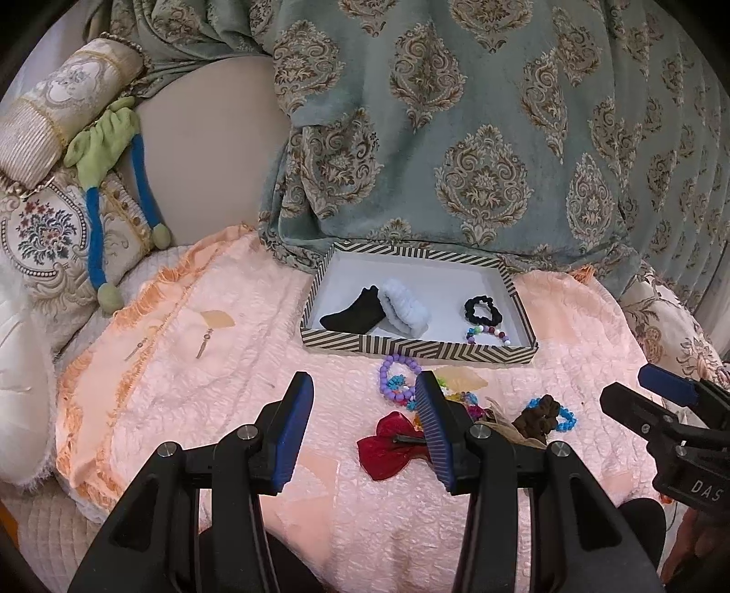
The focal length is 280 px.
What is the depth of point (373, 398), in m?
0.312
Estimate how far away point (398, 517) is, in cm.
20.4
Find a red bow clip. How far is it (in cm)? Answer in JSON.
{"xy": [386, 451], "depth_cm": 24.4}
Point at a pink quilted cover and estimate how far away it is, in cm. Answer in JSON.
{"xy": [366, 534], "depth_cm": 19.2}
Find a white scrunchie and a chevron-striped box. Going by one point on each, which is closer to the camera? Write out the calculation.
White scrunchie: at (406, 314), depth ≈ 38.2 cm
Chevron-striped box: at (442, 278), depth ≈ 49.8 cm
Comparison: 38.2 < 49.8
Answer: white scrunchie
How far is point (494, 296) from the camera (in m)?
0.468
